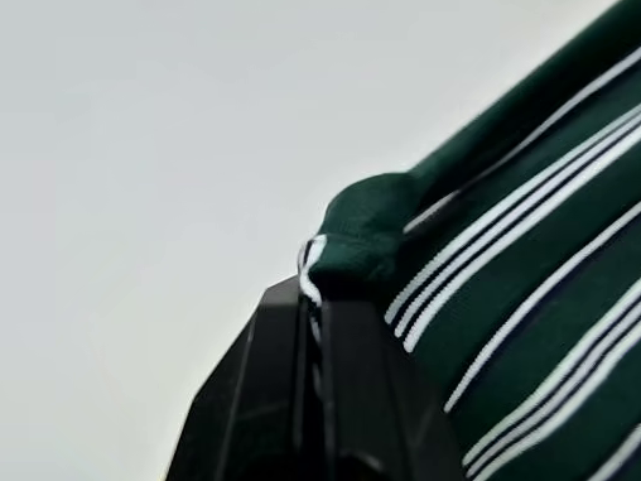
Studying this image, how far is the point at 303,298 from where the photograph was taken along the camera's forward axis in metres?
0.078

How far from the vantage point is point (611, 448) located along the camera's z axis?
0.135 m

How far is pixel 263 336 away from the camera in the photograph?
67 millimetres

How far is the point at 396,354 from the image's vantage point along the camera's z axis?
0.215 ft

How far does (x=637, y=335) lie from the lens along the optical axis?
12.9cm

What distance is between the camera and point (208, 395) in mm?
61

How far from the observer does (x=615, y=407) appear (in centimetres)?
13.3

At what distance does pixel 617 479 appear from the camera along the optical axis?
0.444ft

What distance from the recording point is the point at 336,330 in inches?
2.65
